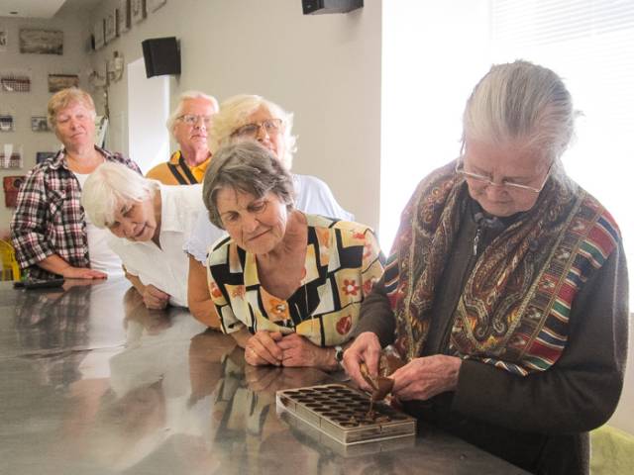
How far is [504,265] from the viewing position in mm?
1523

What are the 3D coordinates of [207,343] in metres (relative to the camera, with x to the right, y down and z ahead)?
(-0.32, 0.31, 2.35)

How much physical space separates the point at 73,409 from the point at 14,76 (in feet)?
27.9

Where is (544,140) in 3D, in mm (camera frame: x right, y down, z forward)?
(394, -169, 1394)

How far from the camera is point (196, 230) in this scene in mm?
2574

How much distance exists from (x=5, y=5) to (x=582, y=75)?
6.97 m

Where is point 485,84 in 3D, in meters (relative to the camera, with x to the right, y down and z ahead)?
(0.30, -0.27, 1.43)

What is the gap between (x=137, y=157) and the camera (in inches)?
320

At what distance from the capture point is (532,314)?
145 centimetres

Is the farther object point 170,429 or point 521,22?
point 521,22

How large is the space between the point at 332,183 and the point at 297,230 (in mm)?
2085

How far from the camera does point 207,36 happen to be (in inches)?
232

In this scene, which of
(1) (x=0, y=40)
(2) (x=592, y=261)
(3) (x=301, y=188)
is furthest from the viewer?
(1) (x=0, y=40)

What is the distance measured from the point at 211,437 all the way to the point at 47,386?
61 cm

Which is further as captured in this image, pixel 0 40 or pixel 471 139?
pixel 0 40

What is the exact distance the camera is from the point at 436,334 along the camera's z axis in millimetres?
1665

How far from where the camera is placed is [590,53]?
310 cm

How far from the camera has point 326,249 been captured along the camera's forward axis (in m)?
2.05

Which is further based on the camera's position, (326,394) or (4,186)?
(4,186)

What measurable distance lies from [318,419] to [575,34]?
2.25 m

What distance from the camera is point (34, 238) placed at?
3.99 metres

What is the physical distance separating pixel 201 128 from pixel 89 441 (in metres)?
2.83

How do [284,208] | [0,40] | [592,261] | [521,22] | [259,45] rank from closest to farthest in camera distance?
[592,261]
[284,208]
[521,22]
[259,45]
[0,40]
